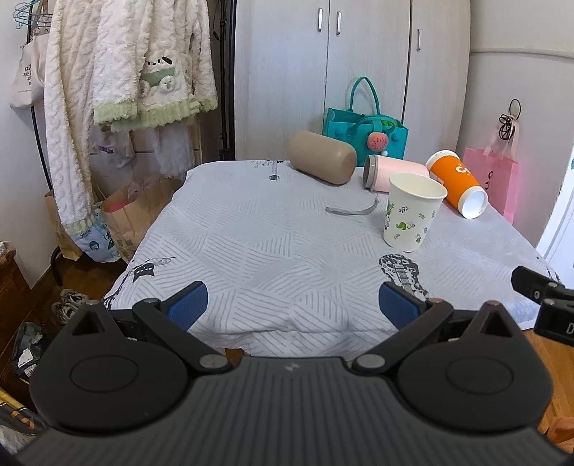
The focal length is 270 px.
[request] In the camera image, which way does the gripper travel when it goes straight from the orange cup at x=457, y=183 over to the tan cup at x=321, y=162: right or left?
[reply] left
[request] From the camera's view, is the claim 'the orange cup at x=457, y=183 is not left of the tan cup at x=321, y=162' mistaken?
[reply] no
